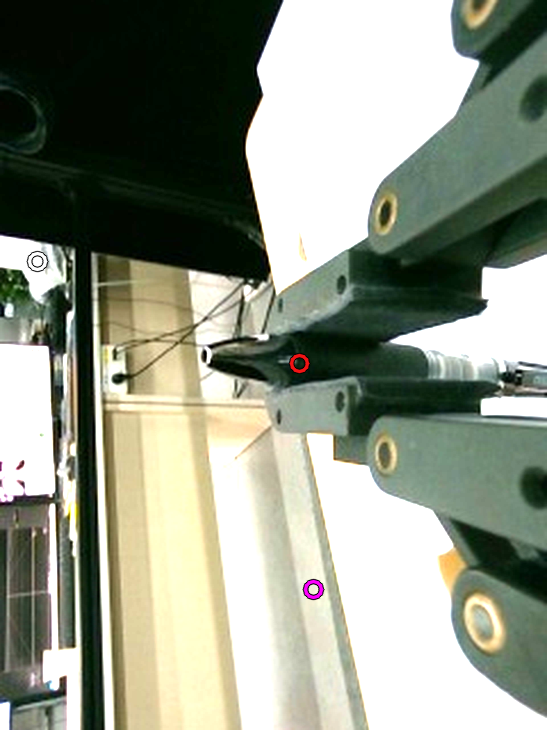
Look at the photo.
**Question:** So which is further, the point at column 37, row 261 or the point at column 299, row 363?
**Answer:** The point at column 37, row 261.

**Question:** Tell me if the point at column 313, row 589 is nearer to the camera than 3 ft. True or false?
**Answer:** False.

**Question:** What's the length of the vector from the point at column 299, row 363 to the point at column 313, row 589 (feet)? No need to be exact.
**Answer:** 6 ft.

